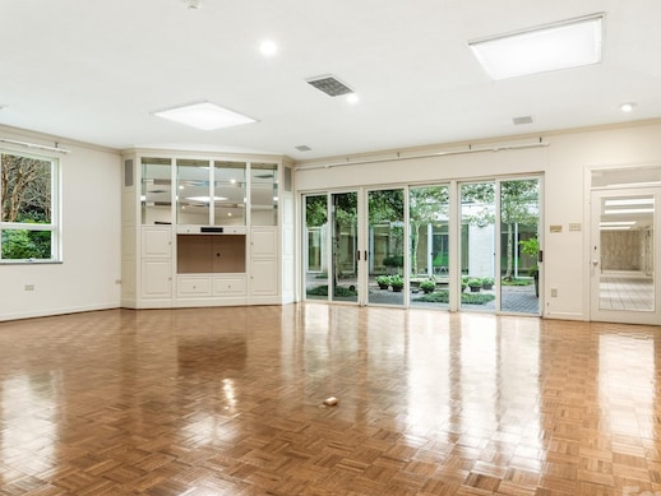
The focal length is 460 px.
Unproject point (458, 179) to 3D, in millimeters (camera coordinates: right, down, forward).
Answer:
(2257, -1207, 8080)

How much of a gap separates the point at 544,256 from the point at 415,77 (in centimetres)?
391

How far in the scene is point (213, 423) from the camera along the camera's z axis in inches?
111

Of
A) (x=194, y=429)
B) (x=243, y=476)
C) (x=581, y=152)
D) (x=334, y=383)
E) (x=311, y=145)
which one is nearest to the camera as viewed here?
(x=243, y=476)

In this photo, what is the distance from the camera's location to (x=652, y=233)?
653 centimetres

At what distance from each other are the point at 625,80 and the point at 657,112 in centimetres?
158

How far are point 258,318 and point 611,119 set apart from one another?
6.02m

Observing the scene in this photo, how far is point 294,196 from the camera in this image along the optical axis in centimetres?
980

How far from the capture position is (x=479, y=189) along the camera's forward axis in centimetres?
803

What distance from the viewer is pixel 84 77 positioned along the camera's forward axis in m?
5.21

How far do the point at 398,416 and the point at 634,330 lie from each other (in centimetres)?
482

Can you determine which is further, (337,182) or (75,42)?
(337,182)

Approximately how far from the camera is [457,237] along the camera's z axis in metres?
8.12

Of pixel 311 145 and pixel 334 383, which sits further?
pixel 311 145

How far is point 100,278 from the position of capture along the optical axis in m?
8.59

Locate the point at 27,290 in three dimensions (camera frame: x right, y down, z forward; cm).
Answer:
(-481, 67, 753)

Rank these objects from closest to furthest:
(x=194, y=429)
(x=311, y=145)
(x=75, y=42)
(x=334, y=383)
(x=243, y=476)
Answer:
(x=243, y=476)
(x=194, y=429)
(x=334, y=383)
(x=75, y=42)
(x=311, y=145)

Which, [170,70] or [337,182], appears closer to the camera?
[170,70]

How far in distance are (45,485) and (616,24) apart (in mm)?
5014

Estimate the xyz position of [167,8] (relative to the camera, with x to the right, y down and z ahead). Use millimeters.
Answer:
(-1266, -1871, 3694)

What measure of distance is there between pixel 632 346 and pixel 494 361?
1941mm

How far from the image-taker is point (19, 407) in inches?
125

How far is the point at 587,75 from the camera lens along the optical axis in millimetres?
4980
